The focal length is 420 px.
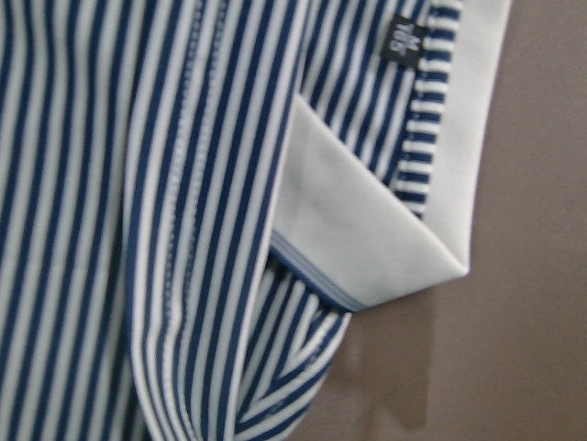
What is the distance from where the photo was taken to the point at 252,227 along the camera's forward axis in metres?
0.128

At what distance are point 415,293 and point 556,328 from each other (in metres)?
0.065

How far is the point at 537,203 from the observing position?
0.161 meters

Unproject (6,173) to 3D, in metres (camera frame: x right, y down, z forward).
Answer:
(-0.080, -0.013, 0.117)

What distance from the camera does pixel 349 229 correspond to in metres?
0.135

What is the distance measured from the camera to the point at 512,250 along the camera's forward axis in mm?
160

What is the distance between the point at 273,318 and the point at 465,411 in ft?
0.283

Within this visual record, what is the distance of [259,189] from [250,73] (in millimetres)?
34

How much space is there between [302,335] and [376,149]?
0.213ft

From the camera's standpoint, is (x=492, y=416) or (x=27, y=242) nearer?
(x=27, y=242)

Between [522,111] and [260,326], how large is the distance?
122mm

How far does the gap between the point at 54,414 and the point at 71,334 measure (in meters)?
0.025

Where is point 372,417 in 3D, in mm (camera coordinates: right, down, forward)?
(28, 71, 152)

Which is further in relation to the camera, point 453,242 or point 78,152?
point 453,242

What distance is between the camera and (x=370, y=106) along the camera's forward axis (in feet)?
0.453

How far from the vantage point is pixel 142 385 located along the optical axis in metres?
0.124

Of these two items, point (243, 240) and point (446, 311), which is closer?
point (243, 240)

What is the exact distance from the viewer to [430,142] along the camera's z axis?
0.462ft

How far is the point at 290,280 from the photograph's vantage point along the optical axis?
5.40 inches

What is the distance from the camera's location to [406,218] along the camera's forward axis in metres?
0.136

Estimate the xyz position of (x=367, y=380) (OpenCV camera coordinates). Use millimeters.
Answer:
(26, 57, 150)
